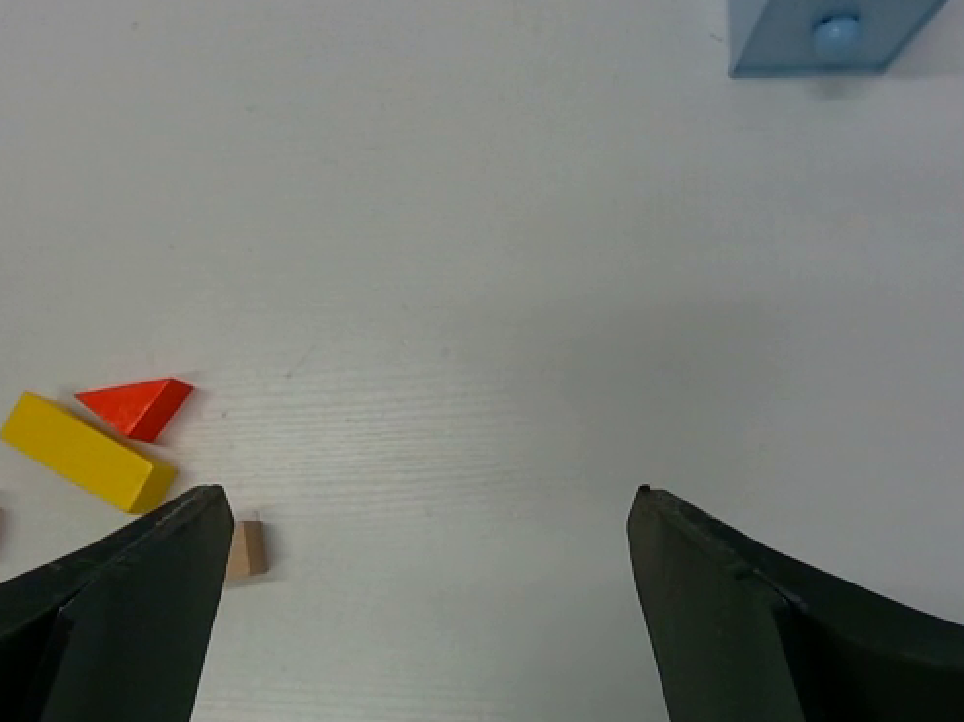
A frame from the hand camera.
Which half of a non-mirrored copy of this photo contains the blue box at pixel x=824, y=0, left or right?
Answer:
right
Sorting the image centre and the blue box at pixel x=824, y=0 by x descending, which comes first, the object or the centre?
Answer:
the object
